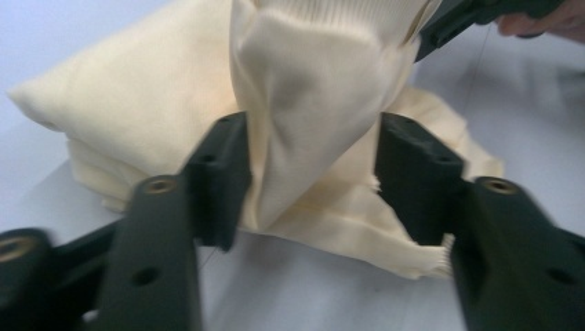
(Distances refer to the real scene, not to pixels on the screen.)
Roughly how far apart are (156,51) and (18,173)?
0.292 feet

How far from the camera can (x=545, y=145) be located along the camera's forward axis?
9.18 inches

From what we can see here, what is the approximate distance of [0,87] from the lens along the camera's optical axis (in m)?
0.157

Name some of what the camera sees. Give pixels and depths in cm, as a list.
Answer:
- garment (137, 117): 11.0 cm

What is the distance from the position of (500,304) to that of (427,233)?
30mm

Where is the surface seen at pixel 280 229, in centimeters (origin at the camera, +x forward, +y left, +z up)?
(13.7, 0.5, -2.9)

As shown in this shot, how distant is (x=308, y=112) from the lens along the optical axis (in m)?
0.089

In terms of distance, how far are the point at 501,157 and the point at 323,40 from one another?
19.7 cm

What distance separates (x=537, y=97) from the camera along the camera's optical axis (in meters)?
0.263

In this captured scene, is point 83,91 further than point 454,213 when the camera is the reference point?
Yes

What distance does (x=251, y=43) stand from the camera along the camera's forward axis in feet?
0.280

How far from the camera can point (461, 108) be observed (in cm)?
23.2

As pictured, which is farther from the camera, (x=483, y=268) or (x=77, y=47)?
(x=77, y=47)

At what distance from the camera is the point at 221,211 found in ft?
0.251

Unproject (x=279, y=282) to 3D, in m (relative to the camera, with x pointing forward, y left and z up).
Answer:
(0.140, 0.006, -0.054)

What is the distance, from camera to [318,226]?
135mm

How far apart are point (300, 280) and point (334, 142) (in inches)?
3.04

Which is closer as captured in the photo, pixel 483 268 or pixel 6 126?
pixel 483 268
